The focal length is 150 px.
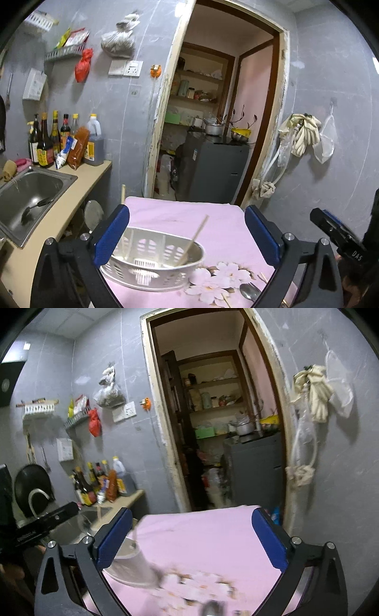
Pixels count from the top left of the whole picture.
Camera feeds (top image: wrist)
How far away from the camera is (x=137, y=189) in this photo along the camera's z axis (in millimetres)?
819

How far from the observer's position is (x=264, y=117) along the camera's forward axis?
887mm

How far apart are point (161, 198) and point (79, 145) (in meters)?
1.342

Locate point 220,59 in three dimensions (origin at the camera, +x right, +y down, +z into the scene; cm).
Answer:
(47.7, -153.7, 166.8)

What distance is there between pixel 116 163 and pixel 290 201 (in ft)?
3.480

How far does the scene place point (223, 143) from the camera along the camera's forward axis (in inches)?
49.18

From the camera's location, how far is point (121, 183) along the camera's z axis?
30.94 inches

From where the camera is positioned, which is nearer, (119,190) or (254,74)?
(119,190)

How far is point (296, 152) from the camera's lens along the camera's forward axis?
2.186 feet

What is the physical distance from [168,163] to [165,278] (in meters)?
1.587

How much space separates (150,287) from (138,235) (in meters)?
0.111

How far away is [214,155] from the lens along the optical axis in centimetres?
121.0

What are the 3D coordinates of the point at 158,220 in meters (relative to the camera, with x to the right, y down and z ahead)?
(-0.086, 0.165, 0.407)

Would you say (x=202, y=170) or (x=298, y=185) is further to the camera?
(x=202, y=170)

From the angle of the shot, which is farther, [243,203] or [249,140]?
[249,140]

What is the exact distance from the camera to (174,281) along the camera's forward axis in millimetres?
200

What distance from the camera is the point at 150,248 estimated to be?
245 mm
